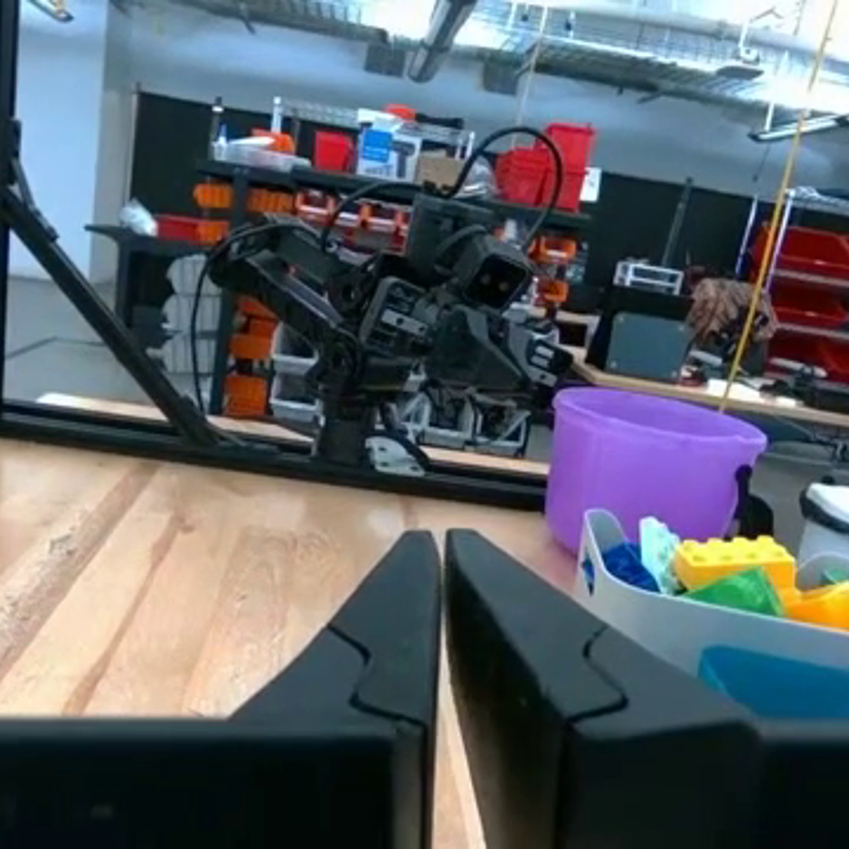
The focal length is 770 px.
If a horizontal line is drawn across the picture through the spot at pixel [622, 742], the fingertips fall above it.
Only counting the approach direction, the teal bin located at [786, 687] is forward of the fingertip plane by 0.239 m.
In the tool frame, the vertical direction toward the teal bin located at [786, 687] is down.
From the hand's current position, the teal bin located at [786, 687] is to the right.
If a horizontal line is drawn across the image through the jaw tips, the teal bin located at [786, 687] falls below it.
